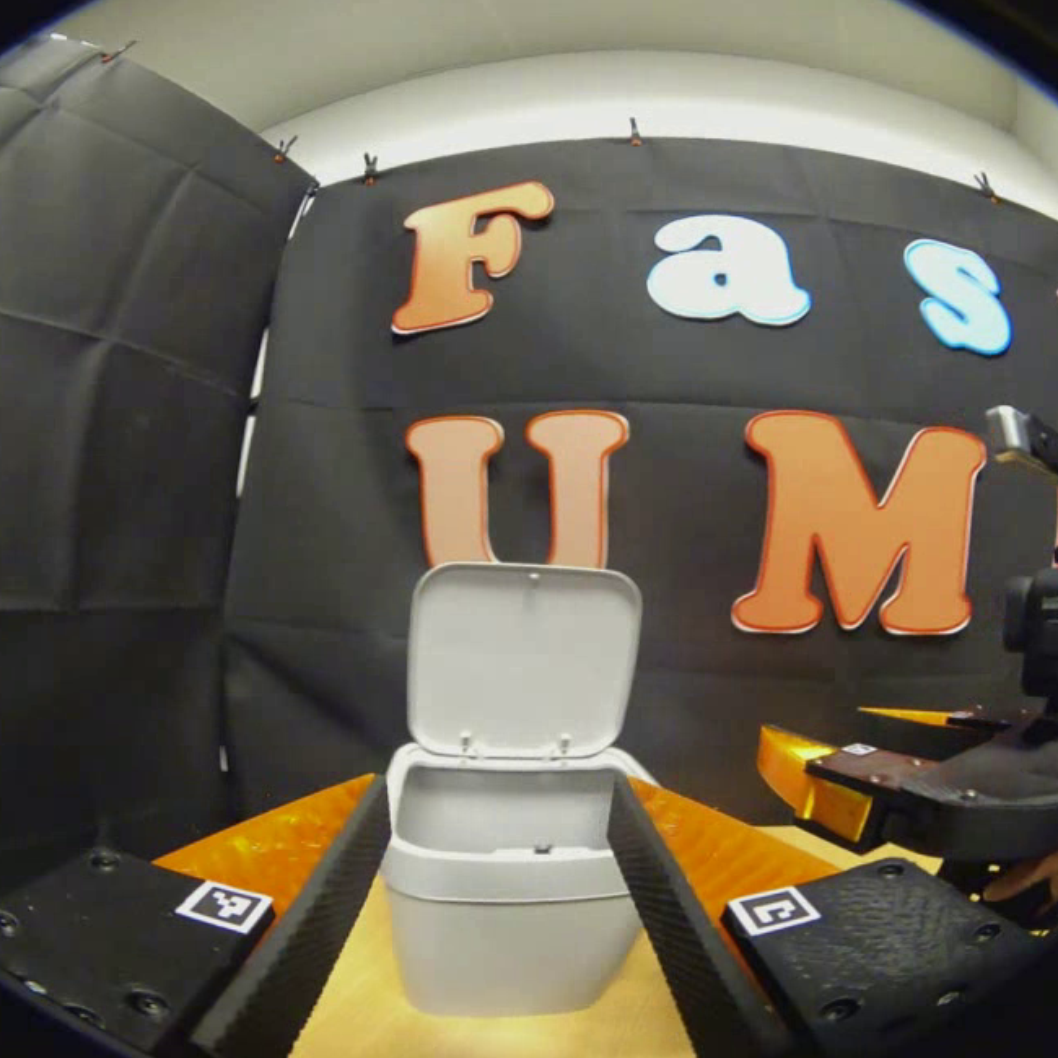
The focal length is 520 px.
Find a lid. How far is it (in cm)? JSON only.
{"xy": [521, 627], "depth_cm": 48.5}
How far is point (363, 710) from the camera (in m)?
0.835
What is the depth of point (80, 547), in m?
0.549
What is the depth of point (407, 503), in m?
0.860
